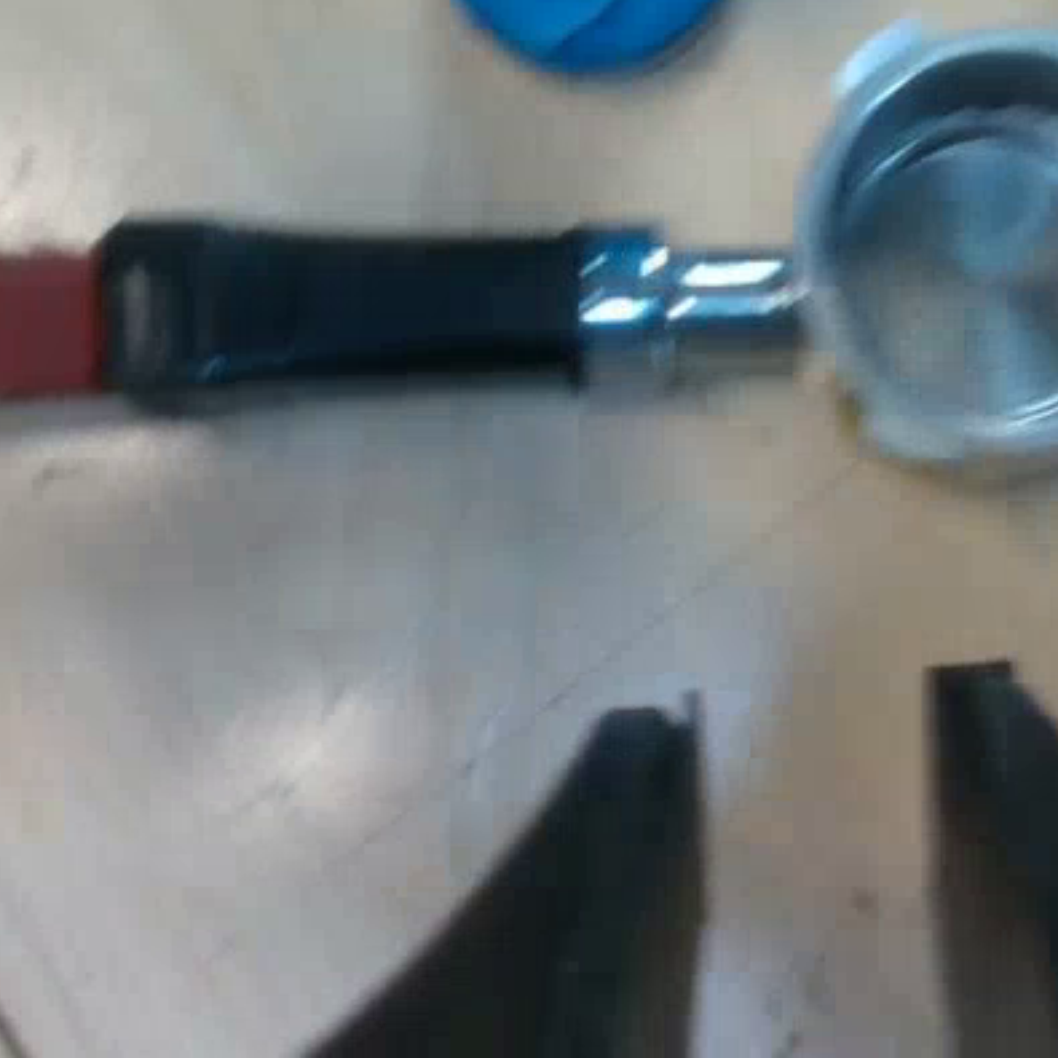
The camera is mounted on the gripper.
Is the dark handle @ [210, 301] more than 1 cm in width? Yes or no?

yes

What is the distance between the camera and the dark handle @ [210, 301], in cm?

23.1 cm

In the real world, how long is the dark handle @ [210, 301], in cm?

6.6 cm

